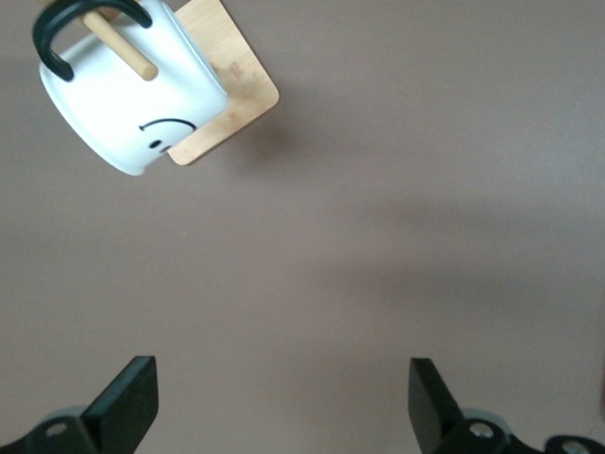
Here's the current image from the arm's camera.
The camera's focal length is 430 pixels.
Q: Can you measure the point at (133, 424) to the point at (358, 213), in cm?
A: Around 45.0 centimeters.
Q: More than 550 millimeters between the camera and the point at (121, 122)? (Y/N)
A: N
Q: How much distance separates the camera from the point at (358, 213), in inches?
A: It's about 22.0 inches away.
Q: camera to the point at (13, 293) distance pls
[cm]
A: Its depth is about 58.8 centimeters.
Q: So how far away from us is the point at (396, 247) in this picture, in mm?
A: 563 millimeters, roughly.
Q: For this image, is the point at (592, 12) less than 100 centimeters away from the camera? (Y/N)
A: Y
